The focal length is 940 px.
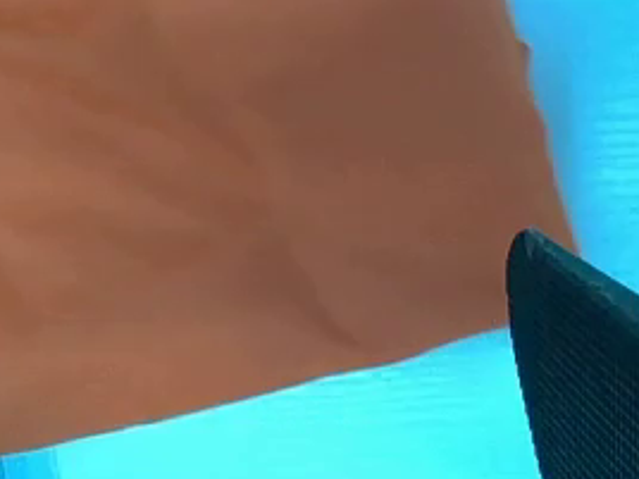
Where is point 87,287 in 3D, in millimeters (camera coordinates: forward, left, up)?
(250, 62, -12)

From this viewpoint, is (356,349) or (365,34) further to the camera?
(356,349)

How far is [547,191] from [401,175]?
36 millimetres

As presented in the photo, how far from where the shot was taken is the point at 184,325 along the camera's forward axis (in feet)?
0.83

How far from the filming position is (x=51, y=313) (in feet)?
0.82

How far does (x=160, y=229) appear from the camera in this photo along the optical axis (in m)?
0.25

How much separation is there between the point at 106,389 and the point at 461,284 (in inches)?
3.92

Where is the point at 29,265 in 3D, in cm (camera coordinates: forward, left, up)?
(24.9, 7.8, -0.7)

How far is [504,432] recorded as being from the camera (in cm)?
27.5

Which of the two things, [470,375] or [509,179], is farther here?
[470,375]

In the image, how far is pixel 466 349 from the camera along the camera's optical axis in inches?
10.68

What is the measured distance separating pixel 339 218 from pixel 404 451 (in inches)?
3.10

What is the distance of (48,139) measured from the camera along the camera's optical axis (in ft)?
0.79

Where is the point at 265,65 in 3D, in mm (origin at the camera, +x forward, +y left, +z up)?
(231, 13, 44)

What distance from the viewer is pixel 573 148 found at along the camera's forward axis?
0.840 ft

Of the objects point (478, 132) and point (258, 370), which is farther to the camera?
point (258, 370)

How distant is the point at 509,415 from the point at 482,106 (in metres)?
0.09

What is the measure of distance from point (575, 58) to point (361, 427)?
121 millimetres

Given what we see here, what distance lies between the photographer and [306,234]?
24.6 cm

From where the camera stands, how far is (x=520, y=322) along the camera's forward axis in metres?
0.14

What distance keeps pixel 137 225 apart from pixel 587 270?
0.15 m
